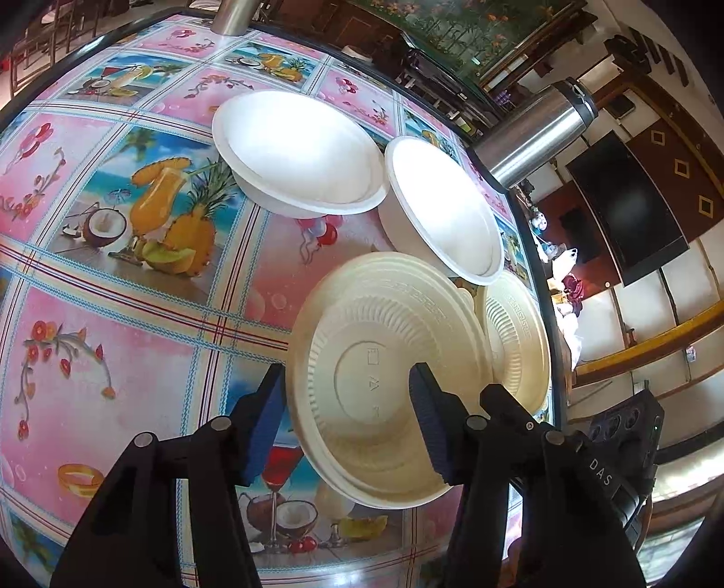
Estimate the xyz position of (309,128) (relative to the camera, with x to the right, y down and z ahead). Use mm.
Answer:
(-31, -136, 195)

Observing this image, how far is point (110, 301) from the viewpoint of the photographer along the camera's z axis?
0.365 ft

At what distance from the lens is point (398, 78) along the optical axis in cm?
161.6

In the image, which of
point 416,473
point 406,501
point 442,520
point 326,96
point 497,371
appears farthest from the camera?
point 326,96

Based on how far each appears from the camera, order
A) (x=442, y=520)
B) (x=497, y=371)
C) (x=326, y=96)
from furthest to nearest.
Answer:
(x=326, y=96) > (x=497, y=371) > (x=442, y=520)

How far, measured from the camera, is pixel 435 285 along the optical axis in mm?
171

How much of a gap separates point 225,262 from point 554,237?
2672 millimetres

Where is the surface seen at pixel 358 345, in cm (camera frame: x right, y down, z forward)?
(0.7, 3.2, 18.2)

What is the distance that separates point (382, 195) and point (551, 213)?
8.940 ft

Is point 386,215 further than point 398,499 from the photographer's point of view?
Yes

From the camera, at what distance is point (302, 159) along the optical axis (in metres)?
0.207

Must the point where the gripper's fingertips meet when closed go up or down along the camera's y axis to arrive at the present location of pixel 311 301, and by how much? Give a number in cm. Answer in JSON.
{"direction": "up", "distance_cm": 3.3}

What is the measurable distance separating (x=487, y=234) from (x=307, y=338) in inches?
8.65

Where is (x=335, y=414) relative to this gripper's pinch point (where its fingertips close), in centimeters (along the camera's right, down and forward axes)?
(-0.7, 3.6, 2.6)

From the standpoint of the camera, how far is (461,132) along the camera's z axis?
51.7 cm

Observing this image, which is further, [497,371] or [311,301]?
[497,371]

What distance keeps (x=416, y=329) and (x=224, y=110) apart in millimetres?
198

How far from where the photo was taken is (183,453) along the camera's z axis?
6.1 cm

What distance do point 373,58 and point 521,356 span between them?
2.579 m

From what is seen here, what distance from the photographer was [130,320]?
115 mm

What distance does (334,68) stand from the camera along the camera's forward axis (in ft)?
1.132

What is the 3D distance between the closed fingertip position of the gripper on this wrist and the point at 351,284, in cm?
4.4

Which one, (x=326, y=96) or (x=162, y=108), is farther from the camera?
(x=326, y=96)

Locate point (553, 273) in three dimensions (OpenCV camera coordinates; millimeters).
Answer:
(1528, -171, 1652)

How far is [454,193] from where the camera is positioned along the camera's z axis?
0.258m

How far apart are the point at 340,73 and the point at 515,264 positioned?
41.8 cm

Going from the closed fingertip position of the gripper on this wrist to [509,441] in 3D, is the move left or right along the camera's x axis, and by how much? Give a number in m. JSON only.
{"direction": "right", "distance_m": 0.048}
